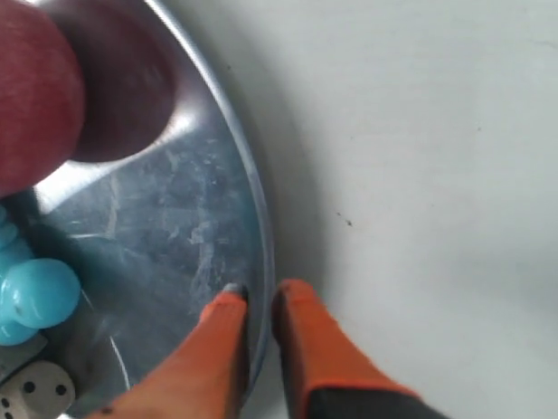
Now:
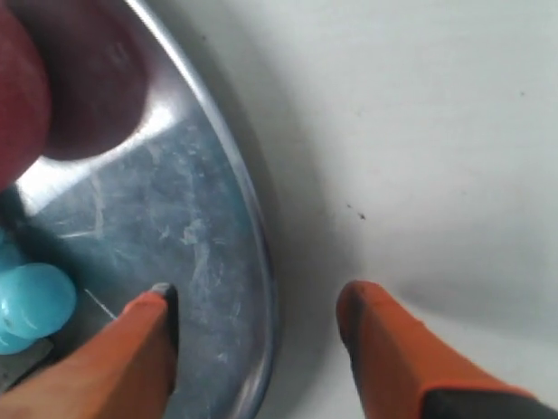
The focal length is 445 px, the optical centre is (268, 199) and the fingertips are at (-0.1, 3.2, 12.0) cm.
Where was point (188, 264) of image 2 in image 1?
[192, 263]
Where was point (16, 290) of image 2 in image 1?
[29, 281]
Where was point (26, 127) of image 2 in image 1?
[65, 132]
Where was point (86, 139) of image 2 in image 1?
[111, 146]
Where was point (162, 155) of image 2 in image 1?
[180, 163]
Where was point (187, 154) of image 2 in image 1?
[203, 163]
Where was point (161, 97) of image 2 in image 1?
[185, 111]
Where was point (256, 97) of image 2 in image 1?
[269, 118]
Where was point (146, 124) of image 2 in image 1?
[169, 134]
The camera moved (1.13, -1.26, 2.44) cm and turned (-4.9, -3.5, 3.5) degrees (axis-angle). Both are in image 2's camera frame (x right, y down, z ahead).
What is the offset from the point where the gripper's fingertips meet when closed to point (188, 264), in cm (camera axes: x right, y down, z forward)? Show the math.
In image 1: (192, 263)
Lens distortion: small
Without the rotation = (192, 263) rotated by (4.9, 3.5, -3.5) degrees = (223, 228)
Parallax in y = 228 - 264 = -36 px
Pixels from centre = 228 - 199 = 29 px
Depth = (focal length × move down - pixels from centre × move ahead) / parallax = (445 × (-1.26) - 29 × 2.44) / (-36) = (-560.7 - 70.76) / (-36) = -631.46 / (-36) = 17.5 cm
Right of the camera = (x - centre x) × depth / focal length = (188 - 268) × 17.5 / 445 = -3.1 cm
Down from the camera = (y - centre y) × depth / focal length = (264 - 199) × 17.5 / 445 = 2.6 cm
From the fingertips = (right, down, depth) - fingertips = (-3.1, 2.6, 17.5) - (-0.1, 3.2, 12.0) = (-3.0, -0.6, 5.5) cm
Would the fingertips close on that exact spot? no
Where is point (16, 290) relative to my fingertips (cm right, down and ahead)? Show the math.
In image 1: (29, 281)
Lens distortion: small
Without the rotation = (29, 281) rotated by (4.9, 3.5, -3.5) degrees = (70, 253)
Parallax in x = 70 - 16 = 54 px
Pixels from centre = 70 - 268 = -198 px
Depth = (focal length × move right - pixels from centre × move ahead) / parallax = (445 × 1.13 - (-198) × 2.44) / 54 = (502.85 - (-483.12)) / 54 = 985.97 / 54 = 18.3 cm
Right of the camera ≈ -10.2 cm
Down from the camera ≈ 3.7 cm
From the fingertips = (right, down, depth) - fingertips = (-10.2, 3.7, 18.3) - (-0.1, 3.2, 12.0) = (-10.1, 0.5, 6.3) cm
Would the fingertips close on that exact spot? no
